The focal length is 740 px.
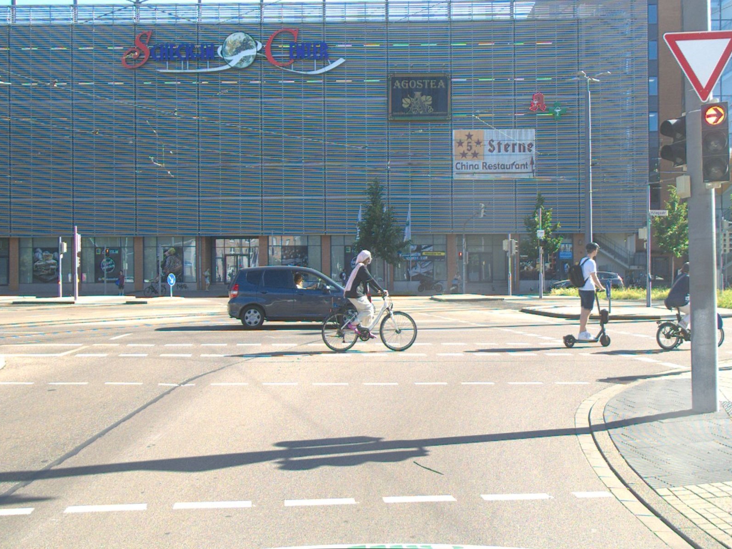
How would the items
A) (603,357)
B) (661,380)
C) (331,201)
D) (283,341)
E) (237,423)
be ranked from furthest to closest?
(331,201) > (283,341) > (603,357) > (661,380) > (237,423)

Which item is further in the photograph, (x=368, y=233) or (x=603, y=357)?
(x=368, y=233)

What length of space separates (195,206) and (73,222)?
34.5 ft

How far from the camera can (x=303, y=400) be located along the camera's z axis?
8681 millimetres

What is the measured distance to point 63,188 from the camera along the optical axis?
63.0m

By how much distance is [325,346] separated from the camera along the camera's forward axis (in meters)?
14.5

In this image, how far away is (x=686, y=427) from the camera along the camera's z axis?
7213mm

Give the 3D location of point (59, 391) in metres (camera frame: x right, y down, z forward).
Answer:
(-3.79, 1.38, 9.16)

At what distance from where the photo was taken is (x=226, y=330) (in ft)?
59.5

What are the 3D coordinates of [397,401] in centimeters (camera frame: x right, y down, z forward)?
(37, 143, 869)

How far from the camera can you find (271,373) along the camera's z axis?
35.8 ft

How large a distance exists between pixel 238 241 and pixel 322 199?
8.75 m

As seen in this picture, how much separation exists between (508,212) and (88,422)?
189 feet

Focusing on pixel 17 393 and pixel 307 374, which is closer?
pixel 17 393

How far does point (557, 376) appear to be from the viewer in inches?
429

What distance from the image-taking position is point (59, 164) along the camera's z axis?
206 ft

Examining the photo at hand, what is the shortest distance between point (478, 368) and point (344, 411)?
13.6ft

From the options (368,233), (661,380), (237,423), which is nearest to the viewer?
(237,423)

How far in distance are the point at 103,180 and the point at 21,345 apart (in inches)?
2045

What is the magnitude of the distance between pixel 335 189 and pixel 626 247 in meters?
26.4

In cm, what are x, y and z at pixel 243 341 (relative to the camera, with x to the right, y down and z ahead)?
(-251, 131, 1512)

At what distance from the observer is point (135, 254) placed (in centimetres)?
6338

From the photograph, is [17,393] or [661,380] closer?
[17,393]
